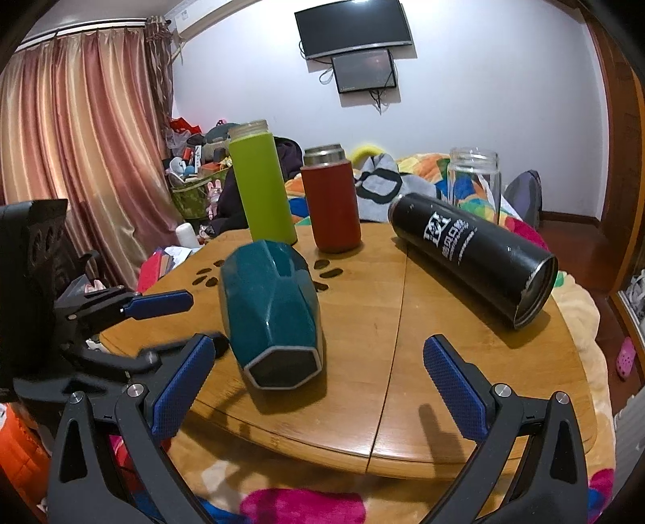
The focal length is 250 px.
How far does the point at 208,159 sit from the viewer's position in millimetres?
1732

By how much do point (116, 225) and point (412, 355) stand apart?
1.95 m

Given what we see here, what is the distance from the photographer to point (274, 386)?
0.13 m

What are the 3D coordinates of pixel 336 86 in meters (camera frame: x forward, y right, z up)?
(1.375, 0.136, 1.236)

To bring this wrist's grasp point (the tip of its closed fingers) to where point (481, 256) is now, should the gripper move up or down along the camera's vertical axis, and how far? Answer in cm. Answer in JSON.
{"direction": "up", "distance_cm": 4.5}

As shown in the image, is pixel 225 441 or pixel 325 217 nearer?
pixel 225 441

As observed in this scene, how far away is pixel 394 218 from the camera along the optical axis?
0.915ft

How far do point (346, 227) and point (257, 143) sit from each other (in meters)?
0.15

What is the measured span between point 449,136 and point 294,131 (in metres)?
1.14

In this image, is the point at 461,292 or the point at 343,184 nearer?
the point at 461,292

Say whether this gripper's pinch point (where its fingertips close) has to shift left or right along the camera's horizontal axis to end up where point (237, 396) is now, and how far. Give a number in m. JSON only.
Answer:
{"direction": "left", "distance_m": 0.055}

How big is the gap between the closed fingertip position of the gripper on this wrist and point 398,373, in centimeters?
6.3

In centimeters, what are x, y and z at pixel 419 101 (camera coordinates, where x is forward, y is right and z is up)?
(129.3, 68.8, 111.0)

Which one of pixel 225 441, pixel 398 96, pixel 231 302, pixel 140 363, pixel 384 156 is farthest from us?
pixel 398 96

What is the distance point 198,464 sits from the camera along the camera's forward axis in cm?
15.7

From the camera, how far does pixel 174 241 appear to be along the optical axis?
178.2cm

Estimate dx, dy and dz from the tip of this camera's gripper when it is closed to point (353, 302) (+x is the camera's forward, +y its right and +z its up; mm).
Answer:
(87, 31, 6)

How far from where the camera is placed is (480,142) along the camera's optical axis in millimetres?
1290

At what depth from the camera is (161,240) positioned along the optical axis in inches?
66.38

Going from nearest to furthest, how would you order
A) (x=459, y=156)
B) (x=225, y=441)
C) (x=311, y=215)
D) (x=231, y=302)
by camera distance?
(x=231, y=302), (x=225, y=441), (x=459, y=156), (x=311, y=215)

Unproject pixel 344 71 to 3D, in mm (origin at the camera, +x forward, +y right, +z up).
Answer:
(1272, 180, 1298)

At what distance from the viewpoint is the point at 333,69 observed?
1.28 metres

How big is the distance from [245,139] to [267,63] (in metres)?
1.81

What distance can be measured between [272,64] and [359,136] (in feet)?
2.94

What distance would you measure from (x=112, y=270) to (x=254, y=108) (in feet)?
5.39

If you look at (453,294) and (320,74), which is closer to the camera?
(453,294)

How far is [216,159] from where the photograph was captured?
168.5 centimetres
